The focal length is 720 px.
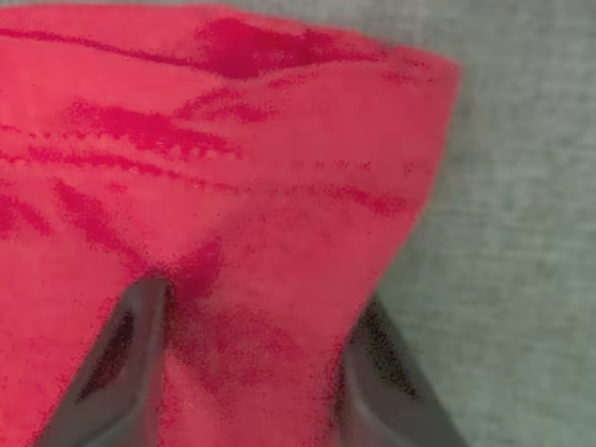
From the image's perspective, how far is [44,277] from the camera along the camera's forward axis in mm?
108

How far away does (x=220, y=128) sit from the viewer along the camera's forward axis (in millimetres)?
100

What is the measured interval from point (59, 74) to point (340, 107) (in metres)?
0.041

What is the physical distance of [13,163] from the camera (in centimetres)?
10.6

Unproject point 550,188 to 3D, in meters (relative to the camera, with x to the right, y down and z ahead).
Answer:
(0.030, -0.004, 0.090)

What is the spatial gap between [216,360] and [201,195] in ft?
0.081

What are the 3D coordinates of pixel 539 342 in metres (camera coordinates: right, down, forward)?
(0.030, 0.015, 0.092)

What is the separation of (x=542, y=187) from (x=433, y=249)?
0.015 m

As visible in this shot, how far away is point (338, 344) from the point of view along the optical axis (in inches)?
3.95

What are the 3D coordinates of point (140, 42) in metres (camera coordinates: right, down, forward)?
(-0.022, -0.025, 0.098)

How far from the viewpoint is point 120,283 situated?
10.7cm

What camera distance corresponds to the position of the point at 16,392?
110 mm

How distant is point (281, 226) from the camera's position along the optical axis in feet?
0.329

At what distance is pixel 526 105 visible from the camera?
89 millimetres

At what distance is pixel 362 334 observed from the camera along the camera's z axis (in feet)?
0.310
